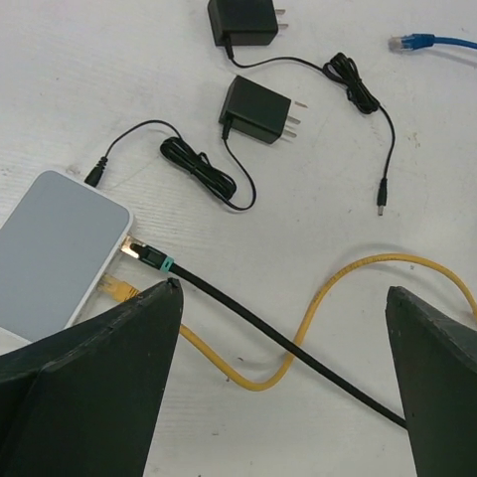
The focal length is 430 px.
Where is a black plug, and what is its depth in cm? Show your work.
Location: (256, 108)
Opposite edges: (224, 103), (285, 124)
Size in pixels = sqrt((285 - 224)**2 + (124 - 103)**2) = 65 px
Real size ~ 5.0 cm
Distance = focal length * real size / size in pixels = 430 * 5.0 / 65 = 33.1 cm
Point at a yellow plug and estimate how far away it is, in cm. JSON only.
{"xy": [113, 287], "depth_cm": 27.9}
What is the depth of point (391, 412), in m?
0.39
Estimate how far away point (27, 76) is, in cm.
29.7
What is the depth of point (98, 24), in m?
0.32
